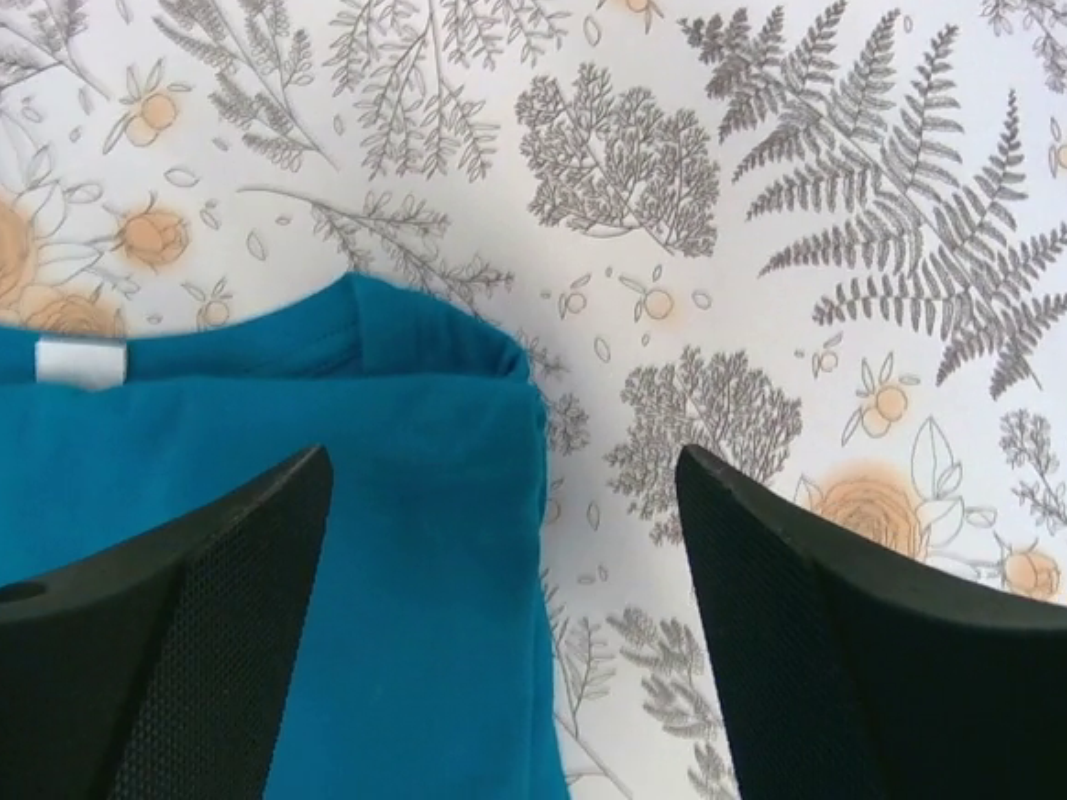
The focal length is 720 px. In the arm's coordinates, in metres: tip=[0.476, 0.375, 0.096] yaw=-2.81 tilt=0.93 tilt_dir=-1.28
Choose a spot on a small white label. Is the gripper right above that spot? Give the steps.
Small white label: at (81, 364)
Going straight down, the gripper lands at: (494, 447)
Error right in the image ≈ -0.119 m
Error up in the image ≈ 0.023 m
Image right, in the arm's axes = (cos(yaw), sin(yaw)) = (cos(-2.81), sin(-2.81)) = (-0.946, -0.326)
Image up, in the arm's axes = (-sin(yaw), cos(yaw)) = (0.326, -0.946)
Move = error right · image right + error up · image up = -0.119 · (-0.946, -0.326) + 0.023 · (0.326, -0.946) = (0.120, 0.017) m
Target = tip + move = (0.476, 0.375) + (0.120, 0.017) = (0.596, 0.392) m
Distance to move = √(0.120² + 0.017²) = 0.121 m
Lined up (within 0.02 m)? 0.121 ≥ 0.02, so no
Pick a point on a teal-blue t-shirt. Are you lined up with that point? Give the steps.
Teal-blue t-shirt: at (420, 698)
Going straight down, the gripper lands at: (494, 447)
Error right in the image ≈ -0.020 m
Error up in the image ≈ -0.070 m
Image right, in the arm's axes = (cos(yaw), sin(yaw)) = (cos(-2.81), sin(-2.81)) = (-0.946, -0.326)
Image up, in the arm's axes = (-sin(yaw), cos(yaw)) = (0.326, -0.946)
Move = error right · image right + error up · image up = -0.020 · (-0.946, -0.326) + (-0.070) · (0.326, -0.946) = (-0.004, 0.073) m
Target = tip + move = (0.476, 0.375) + (-0.004, 0.073) = (0.472, 0.448) m
Distance to move = √((-0.004)² + 0.073²) = 0.073 m
Lined up (within 0.02 m)? 0.073 ≥ 0.02, so no
